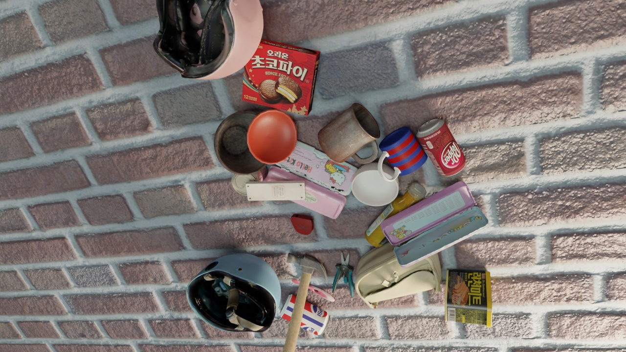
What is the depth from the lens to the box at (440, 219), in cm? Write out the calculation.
Opposite edges: (389, 242), (474, 199)
Physical size across the line of sight: about 20.9 cm
Size in pixels = sqrt((474 - 389)^2 + (242 - 199)^2) = 95 px
Focal length: about 450 px
Distance from the camera = focal length * physical size / size in pixels = 450 * 20.9 / 95 = 99.0 cm
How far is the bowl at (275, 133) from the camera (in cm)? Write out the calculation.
Opposite edges: (272, 109), (272, 164)
Physical size across the line of sight: about 12.3 cm
Size in pixels = 164 - 109 = 55 px
Distance from the camera = focal length * physical size / size in pixels = 450 * 12.3 / 55 = 100.6 cm
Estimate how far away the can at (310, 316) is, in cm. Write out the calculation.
Opposite edges: (284, 304), (326, 326)
Physical size across the line of sight: about 13.5 cm
Size in pixels = sqrt((326 - 284)^2 + (326 - 304)^2) = 47 px
Distance from the camera = focal length * physical size / size in pixels = 450 * 13.5 / 47 = 129.3 cm
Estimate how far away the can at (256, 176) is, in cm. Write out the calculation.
Opposite edges: (231, 182), (267, 172)
Physical size across the line of sight: about 9.1 cm
Size in pixels = sqrt((267 - 231)^2 + (182 - 172)^2) = 37 px
Distance from the camera = focal length * physical size / size in pixels = 450 * 9.1 / 37 = 110.7 cm
